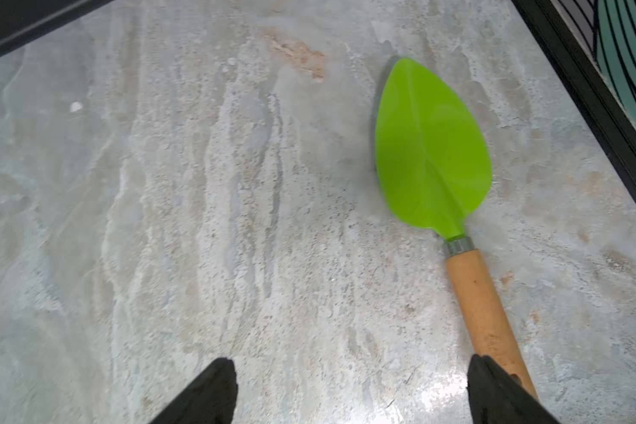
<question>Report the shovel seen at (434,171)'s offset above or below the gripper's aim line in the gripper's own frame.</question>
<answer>Move the gripper 2.7 cm up.</answer>
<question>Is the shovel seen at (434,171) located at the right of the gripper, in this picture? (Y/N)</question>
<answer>Y</answer>
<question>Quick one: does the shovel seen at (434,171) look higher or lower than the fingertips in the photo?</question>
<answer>The shovel seen at (434,171) is higher in the photo.</answer>
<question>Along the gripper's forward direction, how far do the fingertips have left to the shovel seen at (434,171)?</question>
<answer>Roughly 10.9 cm ahead of the tips.</answer>
